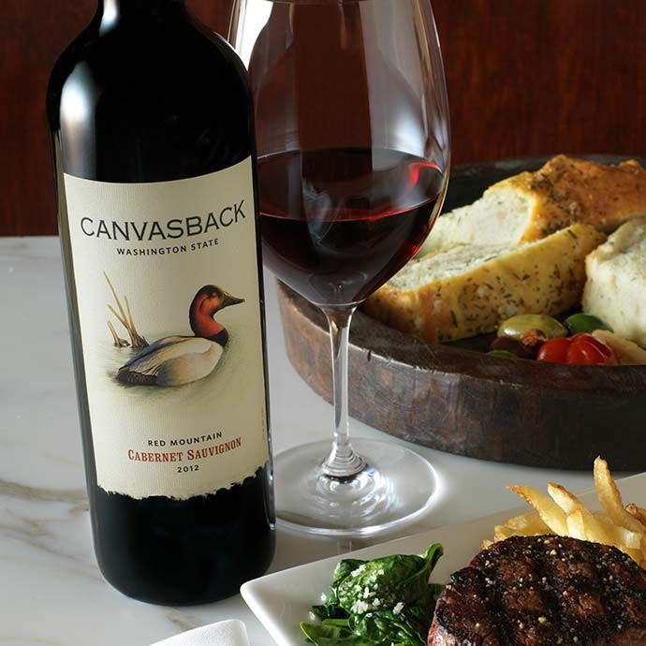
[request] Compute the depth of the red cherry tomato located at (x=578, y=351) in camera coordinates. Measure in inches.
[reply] Roughly 32.2in.
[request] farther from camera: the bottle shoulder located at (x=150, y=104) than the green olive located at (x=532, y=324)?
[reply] No.
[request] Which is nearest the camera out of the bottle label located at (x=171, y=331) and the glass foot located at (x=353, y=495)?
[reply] The bottle label.
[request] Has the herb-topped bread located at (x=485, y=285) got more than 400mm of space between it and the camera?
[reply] Yes.
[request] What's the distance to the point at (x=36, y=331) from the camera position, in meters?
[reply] Roughly 0.906m.
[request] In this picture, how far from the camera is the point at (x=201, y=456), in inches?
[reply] Roughly 25.6in.
